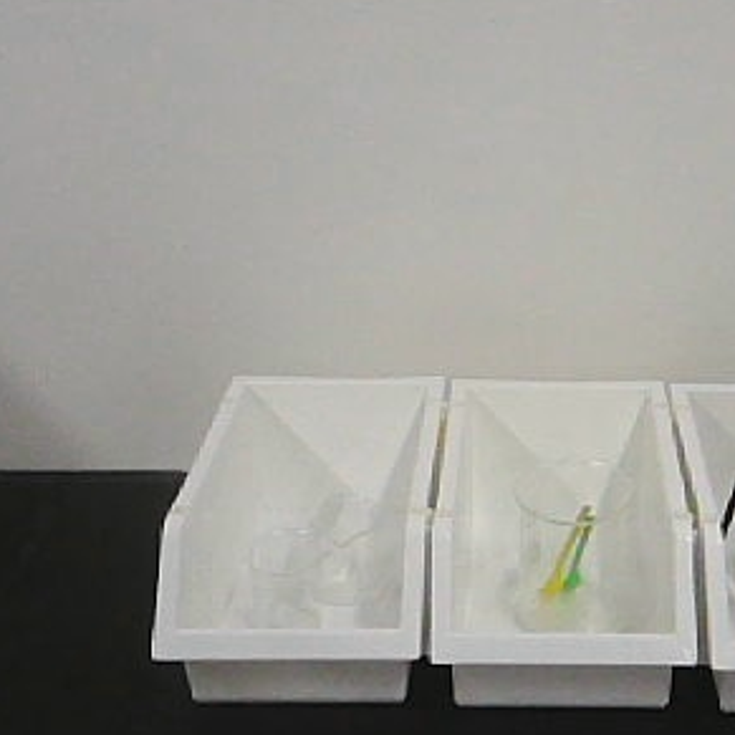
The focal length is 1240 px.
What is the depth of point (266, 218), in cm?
91.0
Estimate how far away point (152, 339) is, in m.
0.949
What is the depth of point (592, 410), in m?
0.897
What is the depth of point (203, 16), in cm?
85.5
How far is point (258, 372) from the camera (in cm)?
95.7
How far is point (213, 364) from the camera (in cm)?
96.1
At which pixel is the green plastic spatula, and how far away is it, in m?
(574, 579), 0.826 m
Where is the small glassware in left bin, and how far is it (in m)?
(301, 577), 0.842 m
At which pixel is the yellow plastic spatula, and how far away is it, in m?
(554, 584), 0.828 m
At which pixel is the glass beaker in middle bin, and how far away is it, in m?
(569, 572), 0.818 m
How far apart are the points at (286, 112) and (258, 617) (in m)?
0.351
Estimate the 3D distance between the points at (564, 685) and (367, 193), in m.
0.380
